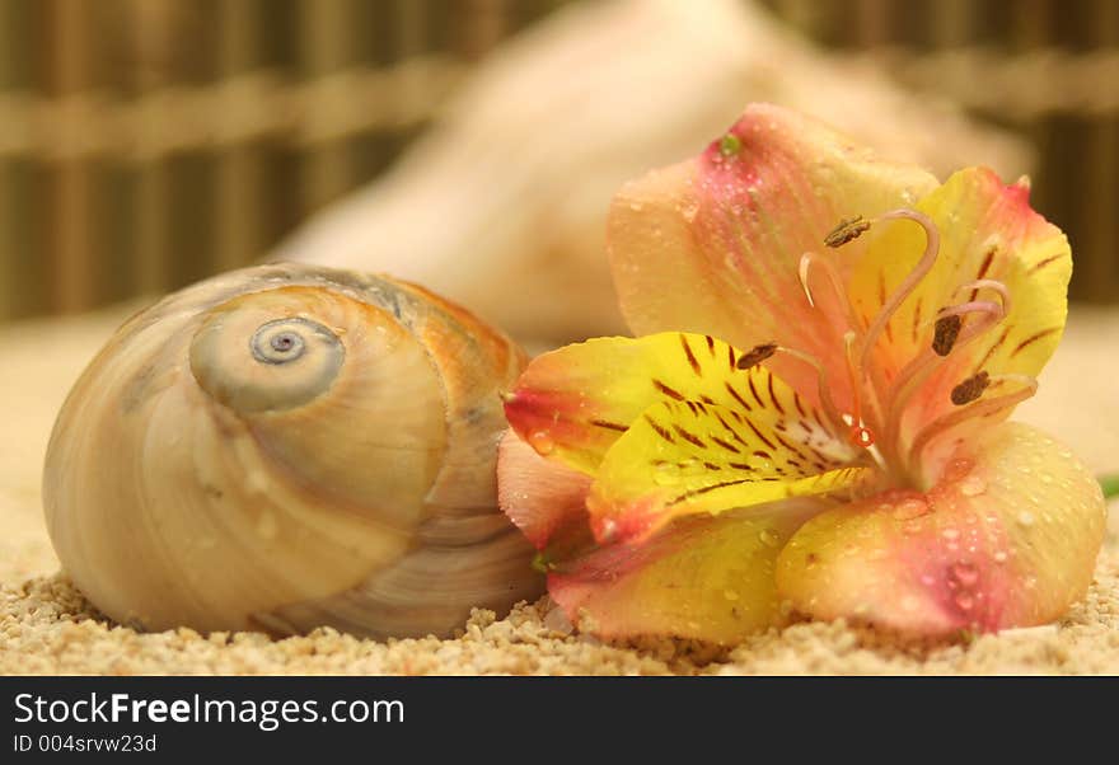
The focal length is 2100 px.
To grasp the pink petal located at [750, 236], the gripper must open about 31 mm.
In reality, the yellow petal located at [635, 383] is 14 mm wide.
Looking through the camera, the pink petal located at [750, 236] is about 224 mm away.
The width across the alstroemeria flower located at [809, 406] works out to 58 mm.
